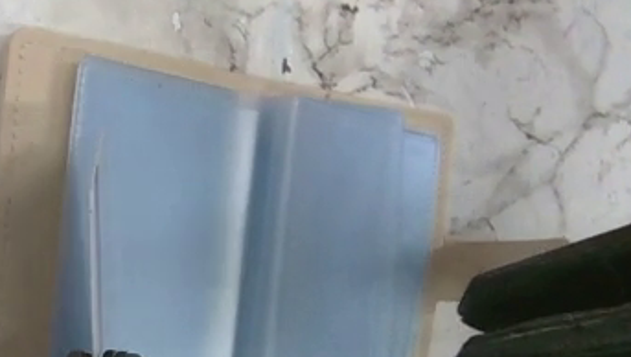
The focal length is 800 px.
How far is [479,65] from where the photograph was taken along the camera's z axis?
299 millimetres

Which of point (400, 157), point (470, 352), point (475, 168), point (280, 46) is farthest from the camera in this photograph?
point (475, 168)

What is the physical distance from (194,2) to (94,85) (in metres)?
0.04

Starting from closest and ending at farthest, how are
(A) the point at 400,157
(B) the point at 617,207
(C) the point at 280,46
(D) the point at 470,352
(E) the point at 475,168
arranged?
(D) the point at 470,352 < (C) the point at 280,46 < (A) the point at 400,157 < (E) the point at 475,168 < (B) the point at 617,207

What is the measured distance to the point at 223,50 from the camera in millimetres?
221

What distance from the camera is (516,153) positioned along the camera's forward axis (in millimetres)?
317

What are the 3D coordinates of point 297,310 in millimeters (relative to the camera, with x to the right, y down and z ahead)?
(-6, 38, 233)

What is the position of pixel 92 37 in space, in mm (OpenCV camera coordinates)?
(-55, -35, 193)

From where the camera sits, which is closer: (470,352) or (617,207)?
(470,352)

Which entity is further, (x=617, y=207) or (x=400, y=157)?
(x=617, y=207)

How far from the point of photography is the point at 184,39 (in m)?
0.21

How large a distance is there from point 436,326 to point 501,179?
60mm

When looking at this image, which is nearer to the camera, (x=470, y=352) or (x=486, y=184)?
(x=470, y=352)

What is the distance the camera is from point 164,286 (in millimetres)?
205

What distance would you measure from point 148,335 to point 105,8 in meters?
0.08

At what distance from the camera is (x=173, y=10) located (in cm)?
21.0

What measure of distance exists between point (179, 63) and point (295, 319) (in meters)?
0.08

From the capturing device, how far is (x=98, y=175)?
0.19m

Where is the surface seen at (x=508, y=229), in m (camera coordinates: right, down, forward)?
(0.069, 0.020, 0.315)

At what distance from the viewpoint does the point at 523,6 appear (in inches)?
12.42

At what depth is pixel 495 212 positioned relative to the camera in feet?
1.01

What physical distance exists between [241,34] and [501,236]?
0.449 ft

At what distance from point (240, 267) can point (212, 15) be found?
0.07 meters
